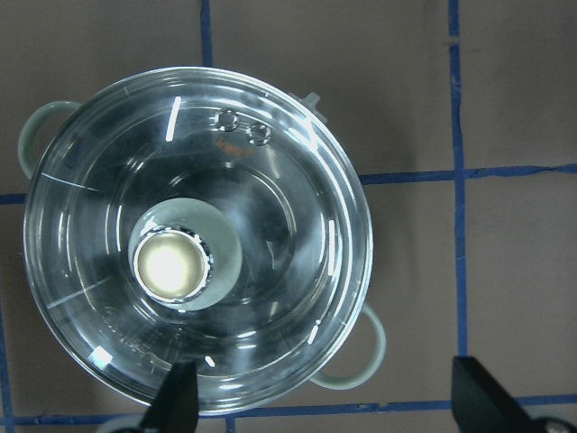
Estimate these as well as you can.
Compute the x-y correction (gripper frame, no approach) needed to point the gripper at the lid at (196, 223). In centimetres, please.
It's 6.7 cm left and 4.7 cm up.
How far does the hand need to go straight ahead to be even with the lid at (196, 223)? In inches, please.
3.4 in or so.
